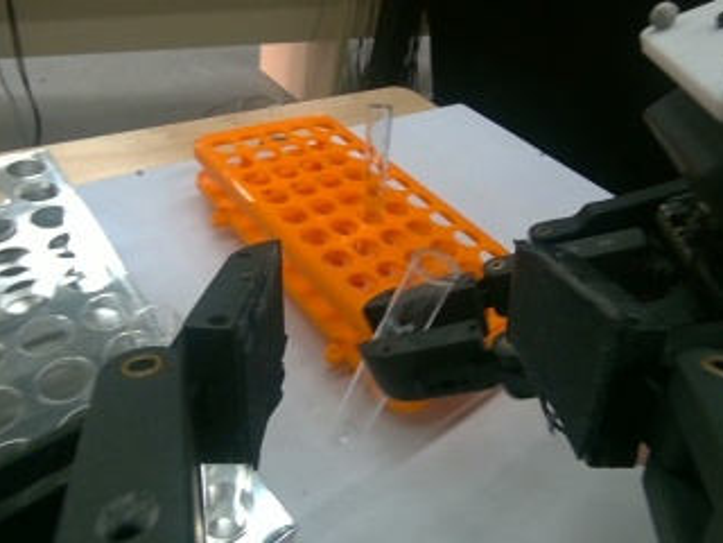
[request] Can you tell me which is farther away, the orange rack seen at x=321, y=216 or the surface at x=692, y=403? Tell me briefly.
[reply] The orange rack seen at x=321, y=216, I'd say.
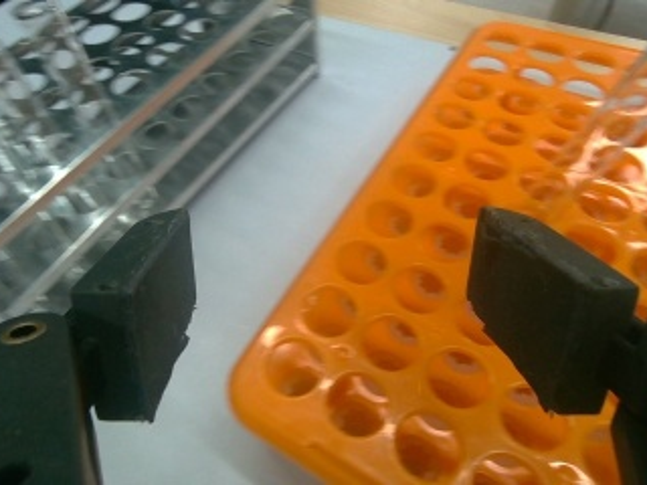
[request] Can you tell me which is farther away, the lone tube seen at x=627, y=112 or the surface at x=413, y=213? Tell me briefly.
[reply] The lone tube seen at x=627, y=112, I'd say.
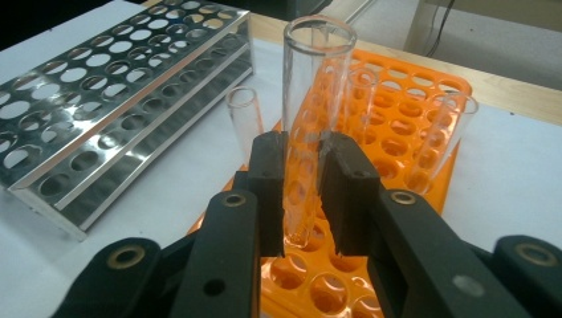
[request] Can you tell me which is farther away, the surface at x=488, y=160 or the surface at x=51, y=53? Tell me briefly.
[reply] The surface at x=51, y=53, I'd say.
